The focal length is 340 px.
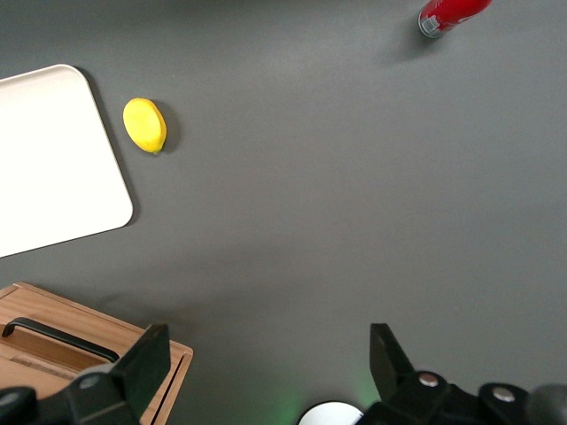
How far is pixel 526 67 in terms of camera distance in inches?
21.79

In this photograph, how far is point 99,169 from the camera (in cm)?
56.8

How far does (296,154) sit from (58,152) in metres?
0.395

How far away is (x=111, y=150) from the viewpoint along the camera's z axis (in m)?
0.561

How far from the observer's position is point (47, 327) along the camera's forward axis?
0.500m

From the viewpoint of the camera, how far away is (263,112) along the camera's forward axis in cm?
55.8

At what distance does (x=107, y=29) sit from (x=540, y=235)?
32.24 inches

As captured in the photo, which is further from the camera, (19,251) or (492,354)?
(492,354)

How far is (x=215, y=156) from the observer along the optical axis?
57.2cm

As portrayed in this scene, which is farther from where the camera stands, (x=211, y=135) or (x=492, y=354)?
(x=492, y=354)

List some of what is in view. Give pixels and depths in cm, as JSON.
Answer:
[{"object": "cabinet", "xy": [108, 333], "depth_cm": 58.2}]

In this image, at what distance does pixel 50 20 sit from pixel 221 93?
0.906ft

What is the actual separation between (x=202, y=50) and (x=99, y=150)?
23.5 centimetres

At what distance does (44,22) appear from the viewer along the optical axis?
51.6cm

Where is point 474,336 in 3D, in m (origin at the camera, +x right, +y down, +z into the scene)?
(0.369, 0.244, 0.669)

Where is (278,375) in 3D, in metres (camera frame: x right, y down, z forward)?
(-0.018, 0.325, 0.676)

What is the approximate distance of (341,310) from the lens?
2.120ft

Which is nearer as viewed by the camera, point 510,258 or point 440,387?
point 440,387
